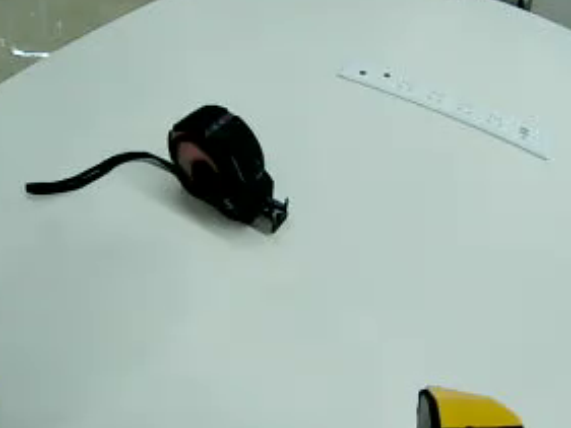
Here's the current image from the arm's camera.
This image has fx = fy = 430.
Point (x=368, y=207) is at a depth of 0.392 m.
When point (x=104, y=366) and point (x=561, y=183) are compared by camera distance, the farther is point (x=561, y=183).
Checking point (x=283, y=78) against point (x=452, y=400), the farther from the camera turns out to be point (x=283, y=78).
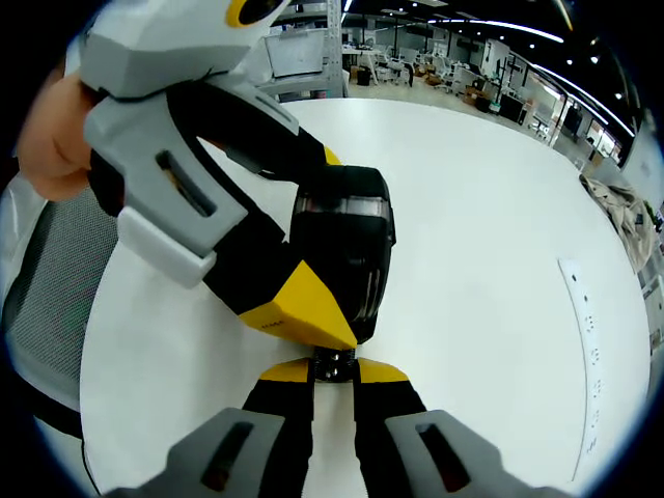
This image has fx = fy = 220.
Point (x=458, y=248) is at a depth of 0.173 m.
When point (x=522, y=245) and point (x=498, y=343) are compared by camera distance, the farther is point (x=522, y=245).
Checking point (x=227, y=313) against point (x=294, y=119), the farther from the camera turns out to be point (x=227, y=313).
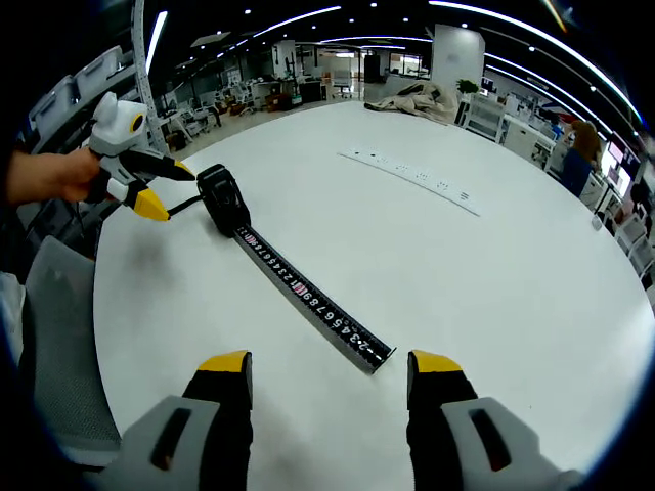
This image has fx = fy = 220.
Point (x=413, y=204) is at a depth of 0.304 m.
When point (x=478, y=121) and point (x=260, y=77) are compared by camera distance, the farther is point (x=260, y=77).
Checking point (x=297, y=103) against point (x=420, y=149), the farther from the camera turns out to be point (x=297, y=103).
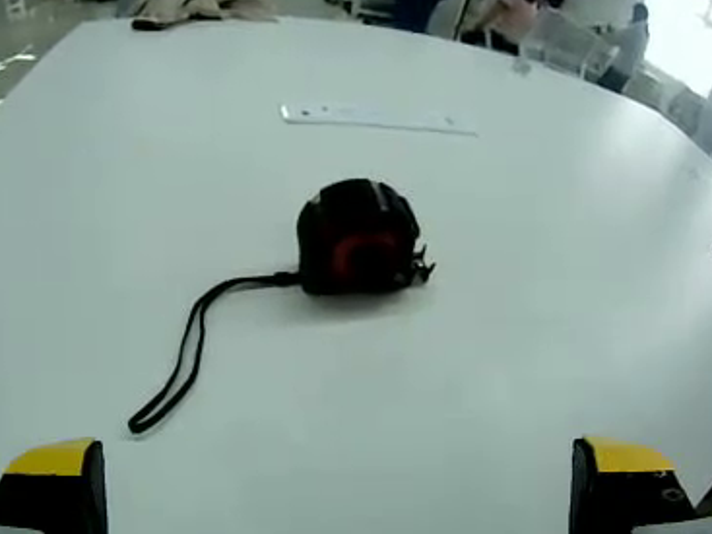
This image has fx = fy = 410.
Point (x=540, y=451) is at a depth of 0.258 m.
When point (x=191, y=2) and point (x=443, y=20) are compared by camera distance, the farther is point (x=443, y=20).
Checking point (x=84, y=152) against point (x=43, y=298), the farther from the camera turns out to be point (x=84, y=152).
